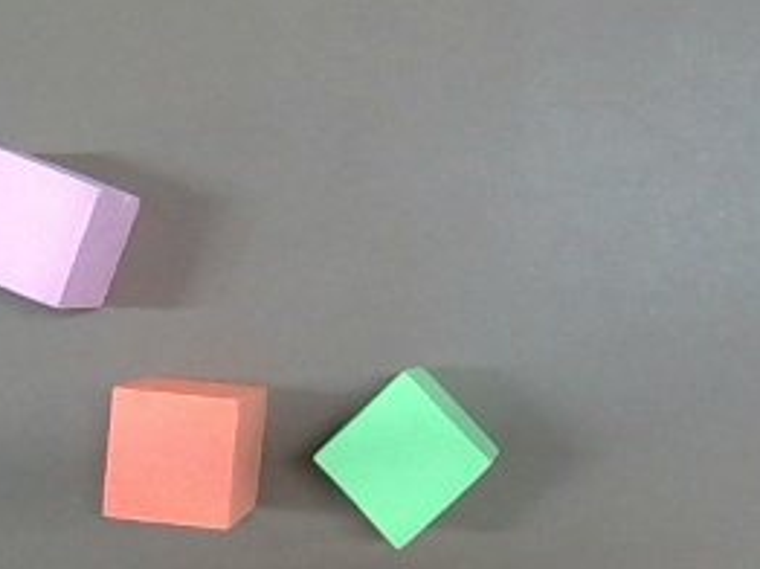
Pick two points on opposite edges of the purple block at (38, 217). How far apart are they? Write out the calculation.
Physical size ≈ 6.1 cm
Opposite edges: (12, 292), (57, 166)
Size in the image = sqrt((57 - 12)^2 + (292 - 166)^2) = 134 px
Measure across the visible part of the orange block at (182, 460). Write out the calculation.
Physical size ≈ 6.6 cm
Opposite edges: (176, 522), (191, 381)
Size in the image = sqrt((191 - 176)^2 + (522 - 381)^2) = 142 px
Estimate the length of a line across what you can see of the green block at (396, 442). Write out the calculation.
Physical size ≈ 5.9 cm
Opposite edges: (364, 407), (450, 501)
Size in the image = sqrt((450 - 364)^2 + (501 - 407)^2) = 127 px
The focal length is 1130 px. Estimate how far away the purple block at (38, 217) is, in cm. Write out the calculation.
Distance from the camera = focal length * physical size / size in the image = 1130 * 6.1 / 134 = 51.4 cm
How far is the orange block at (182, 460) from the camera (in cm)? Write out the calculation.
Distance from the camera = focal length * physical size / size in the image = 1130 * 6.6 / 142 = 52.5 cm
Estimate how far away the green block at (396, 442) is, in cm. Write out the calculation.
Distance from the camera = focal length * physical size / size in the image = 1130 * 5.9 / 127 = 52.5 cm
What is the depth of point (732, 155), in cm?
56.1
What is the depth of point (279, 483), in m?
0.581
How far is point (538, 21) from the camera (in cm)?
55.6
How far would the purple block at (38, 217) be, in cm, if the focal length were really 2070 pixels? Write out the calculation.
Distance from the camera = focal length * physical size / size in the image = 2070 * 6.1 / 134 = 94.2 cm
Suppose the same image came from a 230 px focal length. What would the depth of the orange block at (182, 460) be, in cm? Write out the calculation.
Distance from the camera = focal length * physical size / size in the image = 230 * 6.6 / 142 = 10.7 cm
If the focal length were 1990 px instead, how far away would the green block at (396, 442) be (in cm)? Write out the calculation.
Distance from the camera = focal length * physical size / size in the image = 1990 * 5.9 / 127 = 92.4 cm
